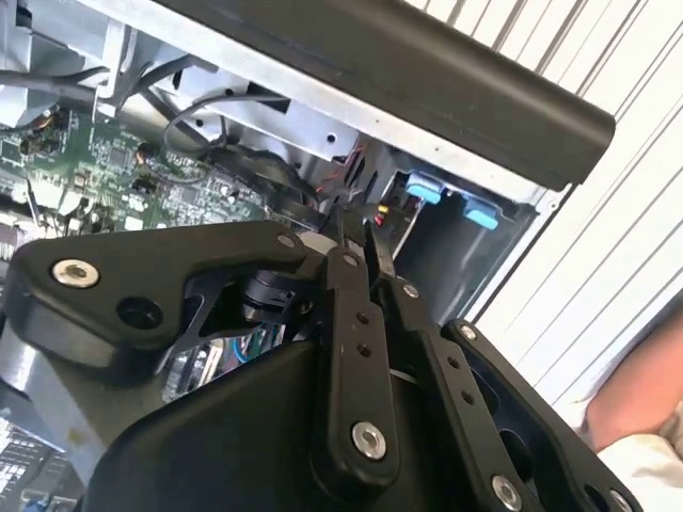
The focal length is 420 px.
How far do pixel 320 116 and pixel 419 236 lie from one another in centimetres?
12.1

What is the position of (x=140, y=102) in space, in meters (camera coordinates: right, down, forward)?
(-0.150, -0.114, 0.313)

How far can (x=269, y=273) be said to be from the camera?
0.108m

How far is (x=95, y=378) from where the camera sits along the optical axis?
0.066 m

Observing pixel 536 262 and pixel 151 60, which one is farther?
pixel 536 262

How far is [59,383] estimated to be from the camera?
63 mm

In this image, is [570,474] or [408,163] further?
[408,163]

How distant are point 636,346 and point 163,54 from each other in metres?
0.528

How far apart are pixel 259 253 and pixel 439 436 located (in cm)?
5.8

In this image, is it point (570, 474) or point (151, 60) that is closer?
point (570, 474)

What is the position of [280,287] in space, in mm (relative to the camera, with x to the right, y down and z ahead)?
(-15, 8, 108)

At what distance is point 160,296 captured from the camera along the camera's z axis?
74mm

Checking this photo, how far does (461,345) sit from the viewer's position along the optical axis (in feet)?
0.368

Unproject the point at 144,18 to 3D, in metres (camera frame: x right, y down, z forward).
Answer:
(-0.070, -0.085, 0.150)

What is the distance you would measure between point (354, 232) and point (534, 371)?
0.409m

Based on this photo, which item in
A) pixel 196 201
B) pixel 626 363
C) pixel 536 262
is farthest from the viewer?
pixel 626 363

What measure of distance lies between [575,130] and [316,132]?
13.0cm

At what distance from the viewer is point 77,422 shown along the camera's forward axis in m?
0.062

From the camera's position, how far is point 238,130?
321mm

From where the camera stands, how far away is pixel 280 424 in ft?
0.225

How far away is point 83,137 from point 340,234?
27.4cm

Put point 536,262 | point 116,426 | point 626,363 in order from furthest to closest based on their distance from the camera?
point 626,363, point 536,262, point 116,426

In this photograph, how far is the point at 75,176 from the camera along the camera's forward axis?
327mm
